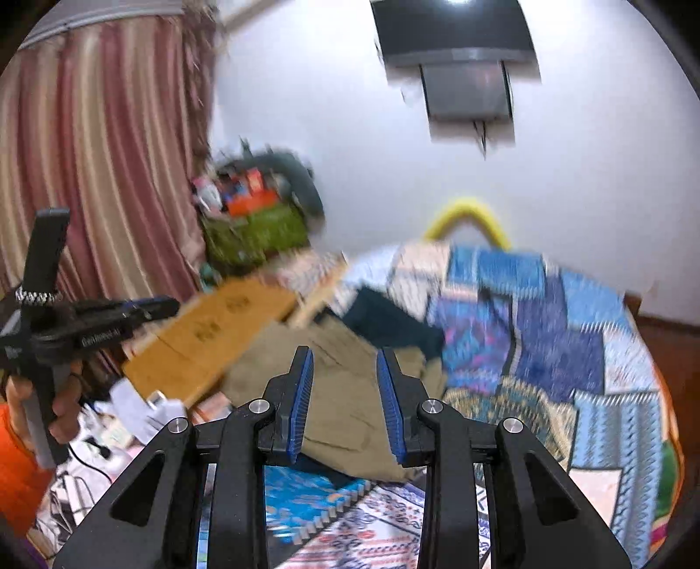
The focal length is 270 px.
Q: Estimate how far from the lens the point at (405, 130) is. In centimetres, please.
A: Roughly 116.1 centimetres.
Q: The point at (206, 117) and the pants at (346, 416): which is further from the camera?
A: The point at (206, 117).
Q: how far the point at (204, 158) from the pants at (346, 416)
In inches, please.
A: Roughly 77.9 inches.
